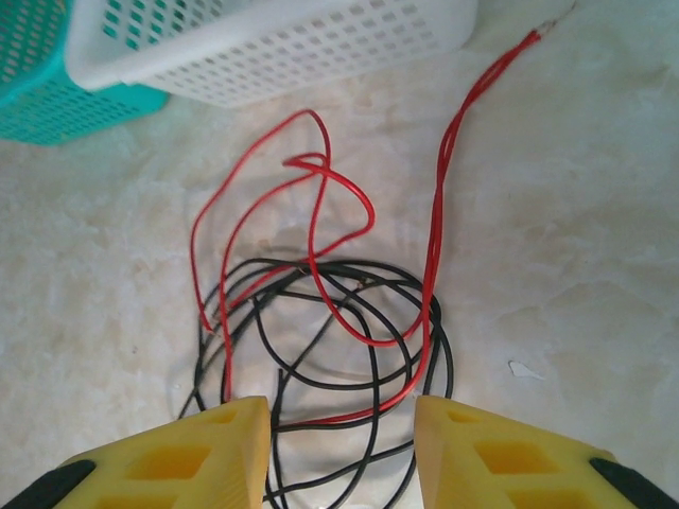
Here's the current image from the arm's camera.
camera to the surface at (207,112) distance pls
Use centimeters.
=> Roughly 34.5 centimeters
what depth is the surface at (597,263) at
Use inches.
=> Roughly 7.5 inches
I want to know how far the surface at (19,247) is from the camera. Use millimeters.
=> Roughly 450 millimeters
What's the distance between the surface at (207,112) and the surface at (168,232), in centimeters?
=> Roughly 10.4 centimeters
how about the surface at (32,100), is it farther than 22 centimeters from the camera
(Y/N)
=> Y
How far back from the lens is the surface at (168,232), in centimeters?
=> Roughly 33.7 centimeters
